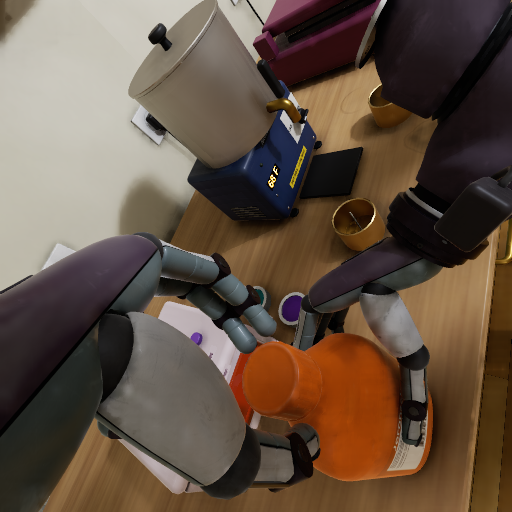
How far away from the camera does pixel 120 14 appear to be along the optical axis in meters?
0.707

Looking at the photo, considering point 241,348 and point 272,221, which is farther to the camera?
point 272,221

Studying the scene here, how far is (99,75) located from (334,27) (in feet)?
1.673

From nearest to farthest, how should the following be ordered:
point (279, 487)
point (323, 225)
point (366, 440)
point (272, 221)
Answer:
point (279, 487)
point (366, 440)
point (323, 225)
point (272, 221)

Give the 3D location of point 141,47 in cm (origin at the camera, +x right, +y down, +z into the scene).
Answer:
(-27.6, -50.2, 74.7)

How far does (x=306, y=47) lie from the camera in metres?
0.679

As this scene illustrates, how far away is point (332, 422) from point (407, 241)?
123 mm

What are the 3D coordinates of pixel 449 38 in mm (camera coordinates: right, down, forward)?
(97, -109, 155)

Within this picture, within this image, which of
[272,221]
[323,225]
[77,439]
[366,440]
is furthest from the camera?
[272,221]

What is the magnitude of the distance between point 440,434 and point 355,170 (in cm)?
39.1

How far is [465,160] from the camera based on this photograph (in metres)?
0.172

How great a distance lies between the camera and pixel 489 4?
149 millimetres

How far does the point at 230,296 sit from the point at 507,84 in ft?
0.579

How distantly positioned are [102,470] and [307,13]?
974 mm

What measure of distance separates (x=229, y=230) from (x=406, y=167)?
1.168 ft

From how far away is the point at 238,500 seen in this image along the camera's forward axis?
1.307 feet

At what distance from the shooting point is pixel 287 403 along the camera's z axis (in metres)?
0.154

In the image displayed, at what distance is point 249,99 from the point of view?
44.0 cm

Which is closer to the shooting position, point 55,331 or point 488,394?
point 55,331

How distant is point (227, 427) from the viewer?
89mm

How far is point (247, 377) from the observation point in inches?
6.89

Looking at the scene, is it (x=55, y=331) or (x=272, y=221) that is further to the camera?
(x=272, y=221)

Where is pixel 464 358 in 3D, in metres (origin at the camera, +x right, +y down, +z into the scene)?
(0.221, 0.109, 0.329)
